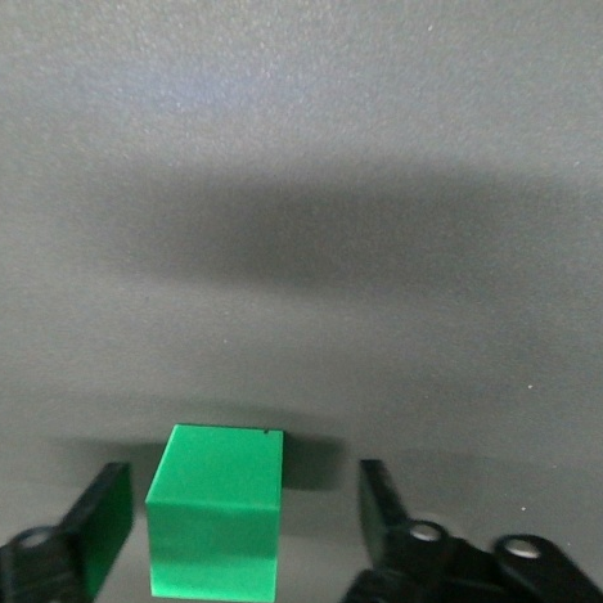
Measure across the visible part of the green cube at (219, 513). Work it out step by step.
Real size ≈ 3.4 cm
Opposite edges: (146, 509), (280, 517)
Size in pixels = √((280 − 146)² + (517 − 509)²) = 134 px
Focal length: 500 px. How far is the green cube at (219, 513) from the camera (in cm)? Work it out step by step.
Distance from the camera = focal length × real size / size in pixels = 500 × 3.4 / 134 = 12.7 cm
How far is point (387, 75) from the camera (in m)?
0.12
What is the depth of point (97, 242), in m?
0.14
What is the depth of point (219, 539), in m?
0.13
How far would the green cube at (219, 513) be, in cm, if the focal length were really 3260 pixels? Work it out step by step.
Distance from the camera = focal length × real size / size in pixels = 3260 × 3.4 / 134 = 82.7 cm
